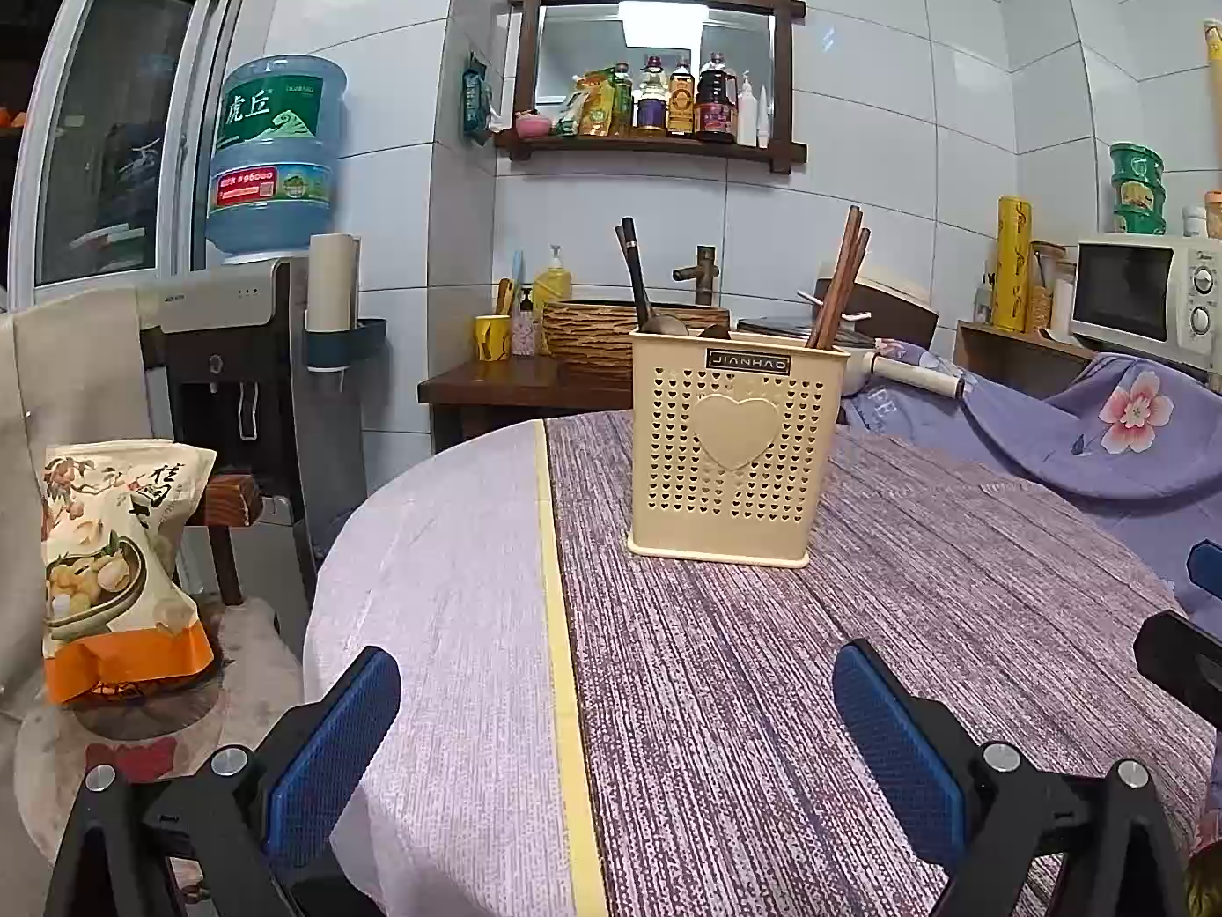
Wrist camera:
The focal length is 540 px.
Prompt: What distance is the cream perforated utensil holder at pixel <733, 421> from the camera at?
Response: 33.9 centimetres

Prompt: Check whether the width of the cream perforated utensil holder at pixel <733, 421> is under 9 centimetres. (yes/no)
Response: no

